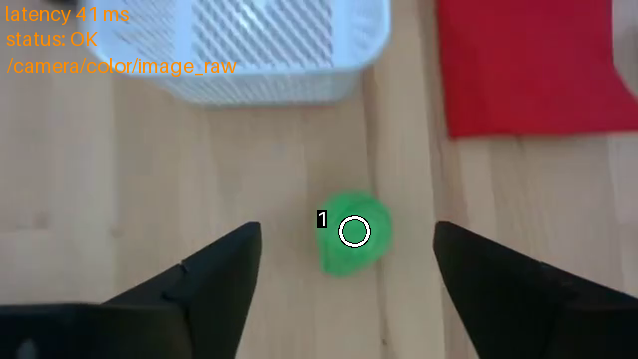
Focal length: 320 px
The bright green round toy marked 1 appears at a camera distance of 20.1 cm.
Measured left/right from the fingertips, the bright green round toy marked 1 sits 1.0 cm right.
